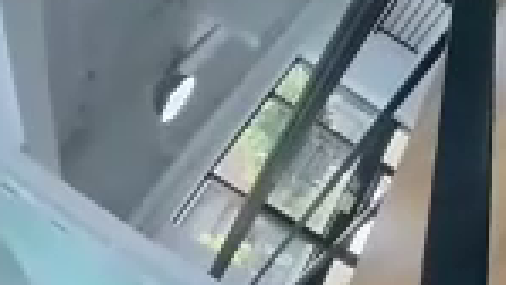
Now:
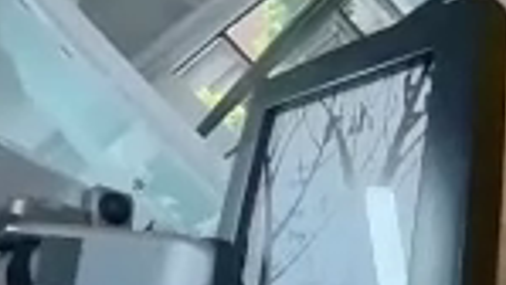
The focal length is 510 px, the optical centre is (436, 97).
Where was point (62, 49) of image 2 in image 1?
[56, 225]
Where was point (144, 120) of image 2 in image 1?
[154, 277]
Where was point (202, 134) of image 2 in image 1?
[215, 276]
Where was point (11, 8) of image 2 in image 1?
out of view
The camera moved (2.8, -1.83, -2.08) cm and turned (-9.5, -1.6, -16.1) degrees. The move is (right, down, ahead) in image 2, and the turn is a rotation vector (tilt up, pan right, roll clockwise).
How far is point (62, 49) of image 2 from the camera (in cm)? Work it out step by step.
In image 1: (56, 225)
Lens distortion: too large to triangulate
Depth ≈ 226.0 cm
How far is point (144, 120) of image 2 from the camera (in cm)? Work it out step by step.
In image 1: (154, 277)
Lens distortion: too large to triangulate
Depth ≈ 234.4 cm
